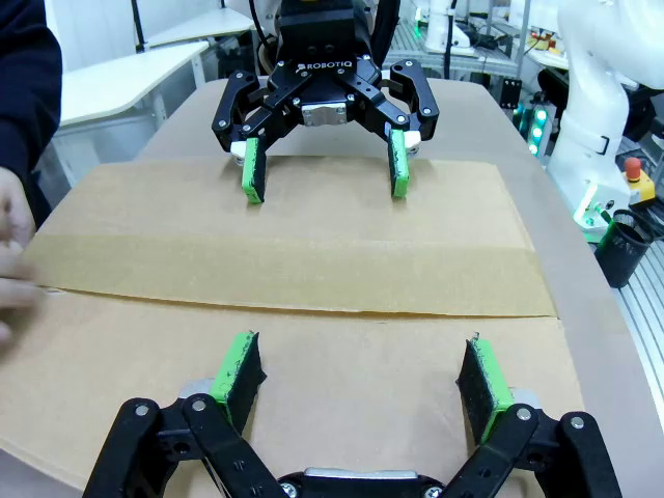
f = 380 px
| which nearer pixel (536, 405) or pixel (498, 175) | pixel (536, 405) |
| sensor-to-pixel (423, 64) distance | 1352 millimetres |
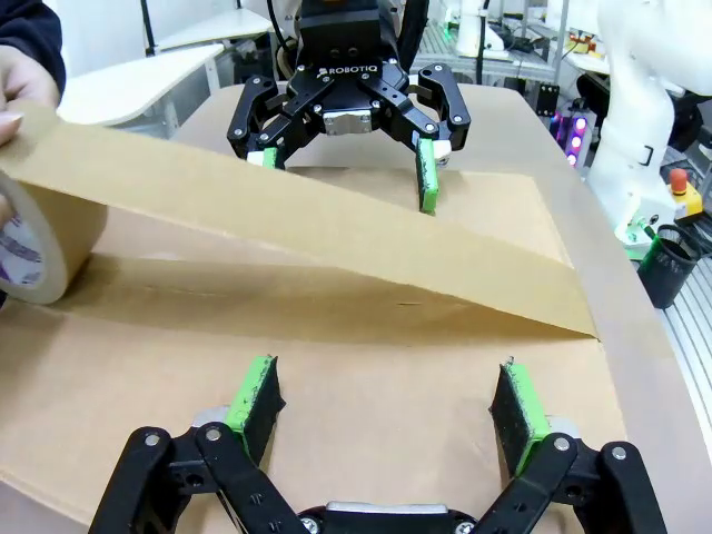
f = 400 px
| which nearer pixel (462, 118) or pixel (485, 35) | pixel (462, 118) |
| sensor-to-pixel (338, 127) distance | 242 millimetres |
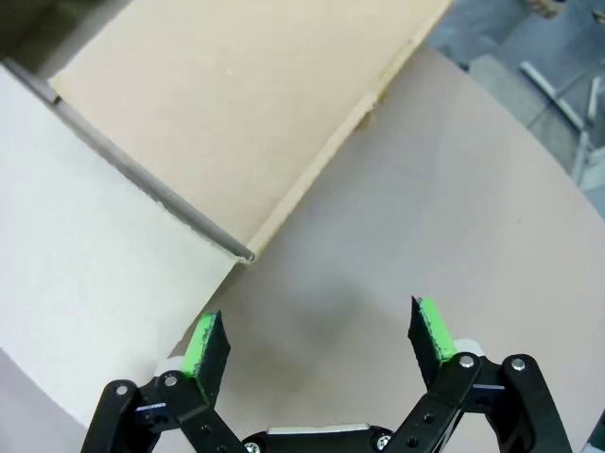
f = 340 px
| which nearer pixel (233, 150) or pixel (159, 426) | pixel (159, 426) |
| sensor-to-pixel (188, 263) distance | 135 millimetres |
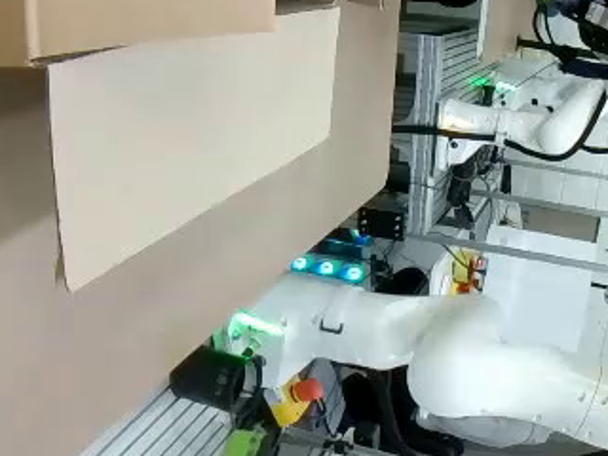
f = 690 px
| which nearer pixel (360, 255) or pixel (498, 228) | pixel (498, 228) |
| sensor-to-pixel (304, 441) distance | 1266 millimetres |
